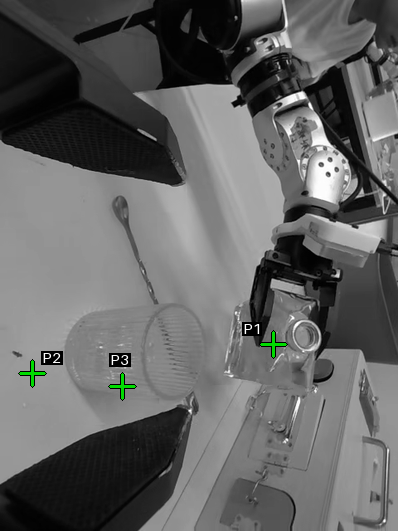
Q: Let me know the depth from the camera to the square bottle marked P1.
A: approximately 12.3 inches
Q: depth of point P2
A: approximately 9.3 inches
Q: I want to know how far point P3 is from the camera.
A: approximately 8.8 inches
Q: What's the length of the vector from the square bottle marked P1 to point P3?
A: approximately 6.0 inches
